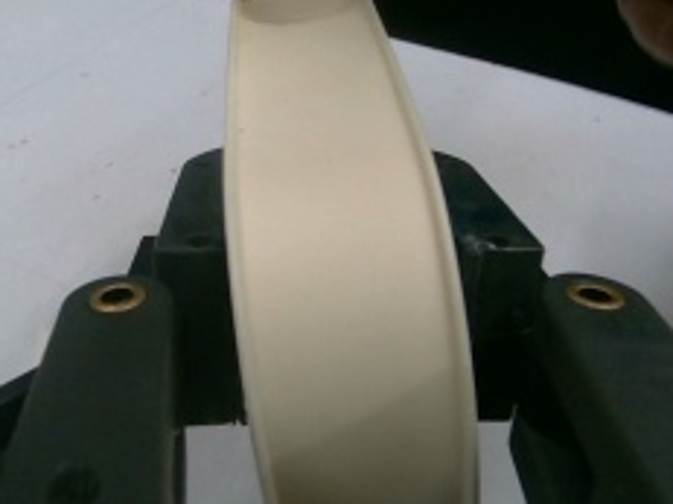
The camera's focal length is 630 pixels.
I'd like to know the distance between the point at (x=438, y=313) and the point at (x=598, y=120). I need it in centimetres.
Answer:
36 centimetres
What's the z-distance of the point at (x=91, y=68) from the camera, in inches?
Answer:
14 inches
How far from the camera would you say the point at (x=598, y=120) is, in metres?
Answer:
0.39 metres
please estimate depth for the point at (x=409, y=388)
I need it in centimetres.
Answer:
7 centimetres
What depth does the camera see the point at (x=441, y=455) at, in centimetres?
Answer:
7 centimetres
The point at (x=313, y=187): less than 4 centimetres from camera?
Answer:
Nope
